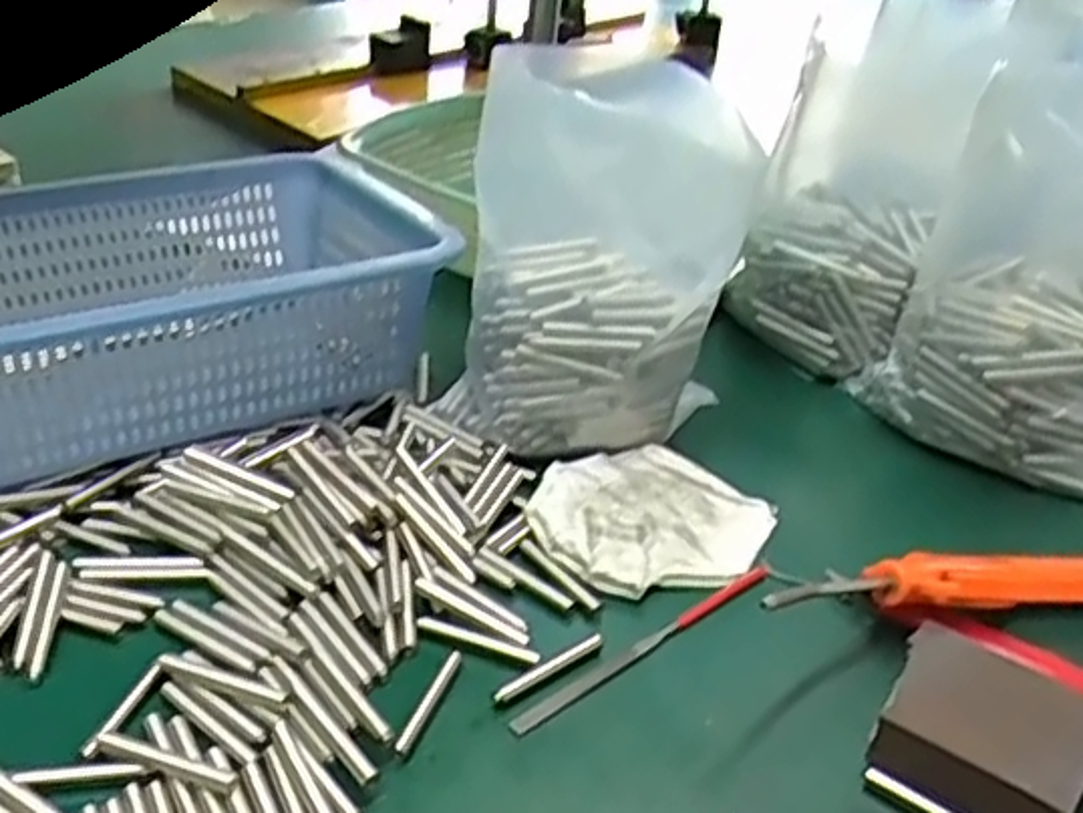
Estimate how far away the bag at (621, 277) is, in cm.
58.7
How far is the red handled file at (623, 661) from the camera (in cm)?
50.1
